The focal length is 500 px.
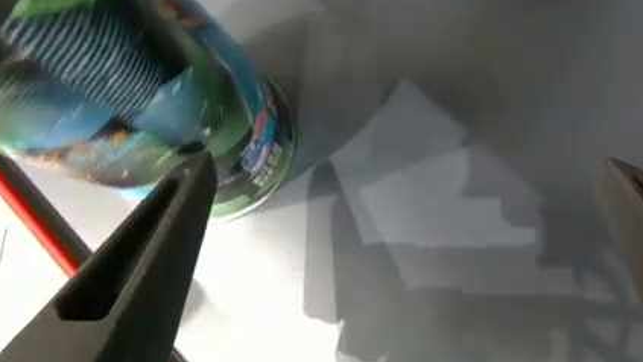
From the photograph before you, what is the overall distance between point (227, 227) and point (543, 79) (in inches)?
5.98

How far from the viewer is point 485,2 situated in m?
0.225

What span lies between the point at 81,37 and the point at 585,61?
0.203 metres

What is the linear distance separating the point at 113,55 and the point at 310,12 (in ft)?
0.514

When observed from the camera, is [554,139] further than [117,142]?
Yes

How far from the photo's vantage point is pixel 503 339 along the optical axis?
0.623ft

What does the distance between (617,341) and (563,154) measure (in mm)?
78

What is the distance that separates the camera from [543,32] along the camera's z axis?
0.218 meters

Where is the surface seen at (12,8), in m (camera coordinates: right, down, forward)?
(-0.044, -0.025, 0.076)

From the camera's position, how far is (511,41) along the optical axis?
8.64 inches

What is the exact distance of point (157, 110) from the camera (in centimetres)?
11.1

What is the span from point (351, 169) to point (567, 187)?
0.092 m

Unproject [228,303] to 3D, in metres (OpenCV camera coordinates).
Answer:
(-0.037, 0.050, 0.209)

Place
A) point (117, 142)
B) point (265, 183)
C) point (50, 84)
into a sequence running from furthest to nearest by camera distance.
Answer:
point (265, 183)
point (117, 142)
point (50, 84)

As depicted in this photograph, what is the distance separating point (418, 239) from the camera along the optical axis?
0.205m

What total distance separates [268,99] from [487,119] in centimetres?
9.6

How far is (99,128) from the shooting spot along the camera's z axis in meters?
0.104

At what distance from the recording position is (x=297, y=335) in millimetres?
201

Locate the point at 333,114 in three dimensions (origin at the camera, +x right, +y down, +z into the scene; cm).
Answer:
(0.6, -2.9, 22.3)

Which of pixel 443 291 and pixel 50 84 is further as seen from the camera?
pixel 443 291

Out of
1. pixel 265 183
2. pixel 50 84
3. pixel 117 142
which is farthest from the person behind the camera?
pixel 265 183

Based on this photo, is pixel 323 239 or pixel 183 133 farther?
pixel 323 239

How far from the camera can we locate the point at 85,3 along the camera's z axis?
0.085 meters
